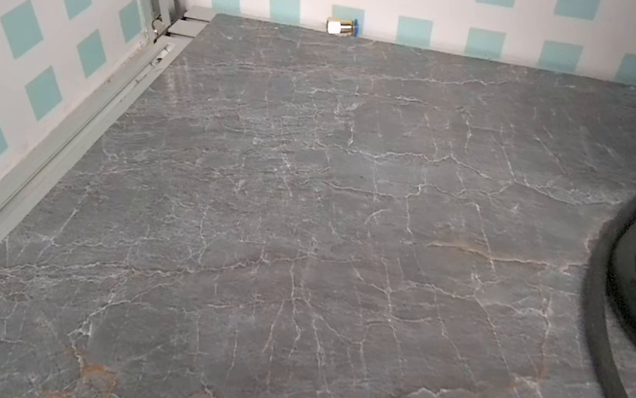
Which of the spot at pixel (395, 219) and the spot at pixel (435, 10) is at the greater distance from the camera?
The spot at pixel (435, 10)
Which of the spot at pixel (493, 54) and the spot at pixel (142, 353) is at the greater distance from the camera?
The spot at pixel (493, 54)
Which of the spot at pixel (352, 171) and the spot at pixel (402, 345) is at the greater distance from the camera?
The spot at pixel (352, 171)
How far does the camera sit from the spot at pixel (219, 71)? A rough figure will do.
38 centimetres
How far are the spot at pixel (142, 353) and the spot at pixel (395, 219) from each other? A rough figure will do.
14 centimetres
